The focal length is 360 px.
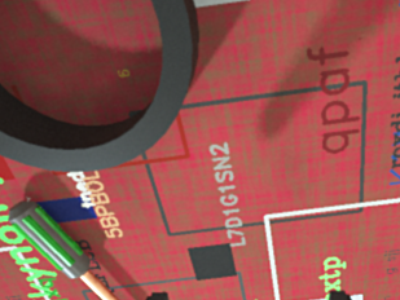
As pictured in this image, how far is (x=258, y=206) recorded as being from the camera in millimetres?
174

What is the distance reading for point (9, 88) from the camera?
162 millimetres

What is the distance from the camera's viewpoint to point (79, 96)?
160 millimetres

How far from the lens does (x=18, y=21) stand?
0.492ft

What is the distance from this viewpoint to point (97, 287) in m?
0.194

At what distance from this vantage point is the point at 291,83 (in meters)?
0.147

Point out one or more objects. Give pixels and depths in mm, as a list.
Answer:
- screwdriver [64,252]: 182 mm

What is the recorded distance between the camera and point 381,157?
15.6 centimetres

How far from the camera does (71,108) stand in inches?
6.39
